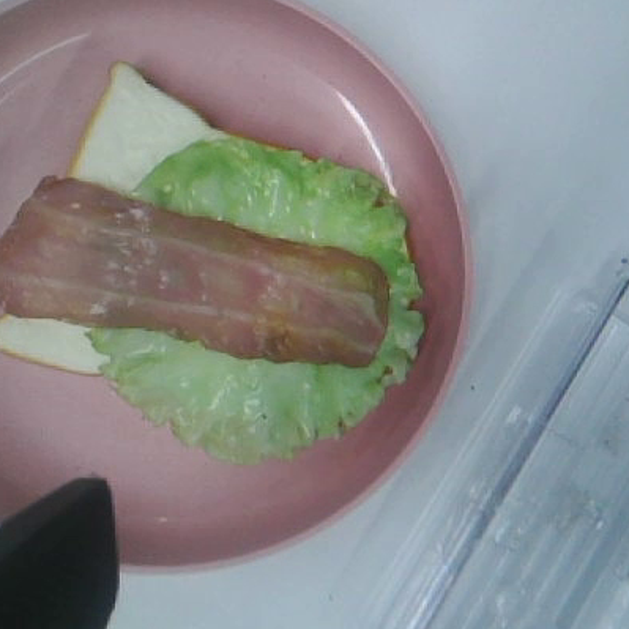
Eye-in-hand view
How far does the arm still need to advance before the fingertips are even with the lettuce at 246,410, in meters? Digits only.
0.15
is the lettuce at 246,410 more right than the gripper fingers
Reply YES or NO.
NO
